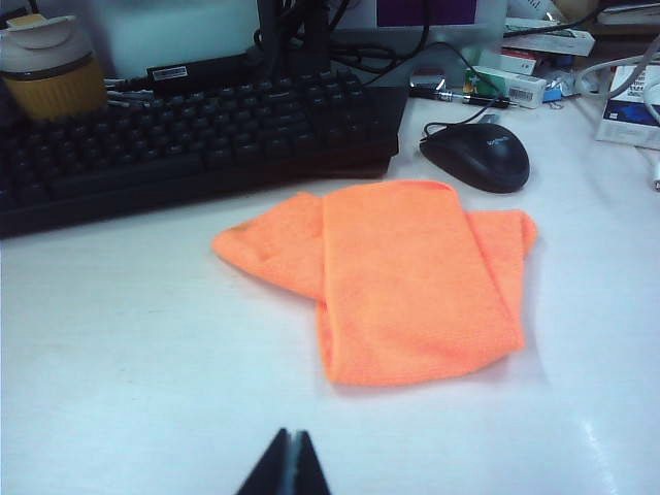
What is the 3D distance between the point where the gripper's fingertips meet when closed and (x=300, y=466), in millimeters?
10

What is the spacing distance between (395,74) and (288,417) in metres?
0.457

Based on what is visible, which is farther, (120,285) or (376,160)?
(376,160)

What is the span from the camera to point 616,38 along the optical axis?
0.590 m

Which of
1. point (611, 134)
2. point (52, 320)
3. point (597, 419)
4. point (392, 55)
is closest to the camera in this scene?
point (597, 419)

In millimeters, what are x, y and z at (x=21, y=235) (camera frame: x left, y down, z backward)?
(257, -11, -381)

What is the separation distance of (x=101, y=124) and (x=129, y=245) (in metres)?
0.142

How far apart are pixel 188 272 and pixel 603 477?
10.60 inches

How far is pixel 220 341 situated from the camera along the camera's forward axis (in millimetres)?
279

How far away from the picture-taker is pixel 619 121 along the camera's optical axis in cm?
43.6

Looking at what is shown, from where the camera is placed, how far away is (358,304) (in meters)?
0.268

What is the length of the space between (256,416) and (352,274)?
98mm

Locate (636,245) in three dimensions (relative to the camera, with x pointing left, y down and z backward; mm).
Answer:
(-206, -2, -326)

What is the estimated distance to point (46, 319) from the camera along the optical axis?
303mm

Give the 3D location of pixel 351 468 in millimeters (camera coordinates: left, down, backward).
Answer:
(-6, 100, -214)

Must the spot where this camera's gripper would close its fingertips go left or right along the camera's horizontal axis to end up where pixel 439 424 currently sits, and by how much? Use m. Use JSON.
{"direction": "right", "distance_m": 0.058}

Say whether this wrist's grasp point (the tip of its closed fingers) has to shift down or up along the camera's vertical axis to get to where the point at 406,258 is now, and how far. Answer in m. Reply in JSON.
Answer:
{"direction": "up", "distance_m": 0.032}

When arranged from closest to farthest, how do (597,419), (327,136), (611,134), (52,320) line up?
(597,419) < (52,320) < (327,136) < (611,134)

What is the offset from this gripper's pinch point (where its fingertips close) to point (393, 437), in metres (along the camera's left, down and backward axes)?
(-0.035, 0.052, -0.130)

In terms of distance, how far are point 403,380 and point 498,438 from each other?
0.169 feet

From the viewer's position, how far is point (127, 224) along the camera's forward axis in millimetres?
385

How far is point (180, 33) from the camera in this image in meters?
0.585

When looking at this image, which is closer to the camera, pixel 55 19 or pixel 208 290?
pixel 208 290

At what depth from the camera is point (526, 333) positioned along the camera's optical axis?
27.0cm

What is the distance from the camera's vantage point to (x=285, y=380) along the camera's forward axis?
25.5cm

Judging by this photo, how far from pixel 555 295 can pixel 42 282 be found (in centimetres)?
34.7
